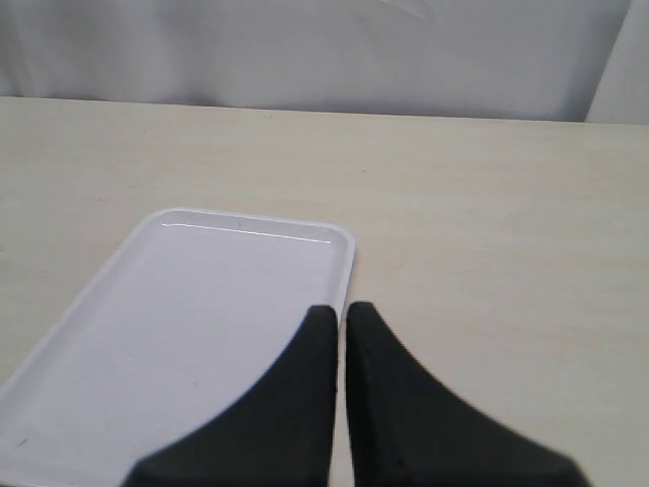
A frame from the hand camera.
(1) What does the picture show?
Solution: An empty white tray lies on a pale wooden surface, with dark gripper fingers in front and a grey backdrop behind.
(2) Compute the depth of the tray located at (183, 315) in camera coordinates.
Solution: Depth: 0.368 meters.
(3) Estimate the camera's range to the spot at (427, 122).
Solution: The spot at (427, 122) sits about 0.638 meters away.
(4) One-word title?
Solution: Tray
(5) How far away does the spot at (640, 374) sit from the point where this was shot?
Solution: Close to 0.334 meters.
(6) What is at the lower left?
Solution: It is a shallow white tray with rounded corners.
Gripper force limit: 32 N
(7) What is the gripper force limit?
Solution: The gripper force limit is 32 N.
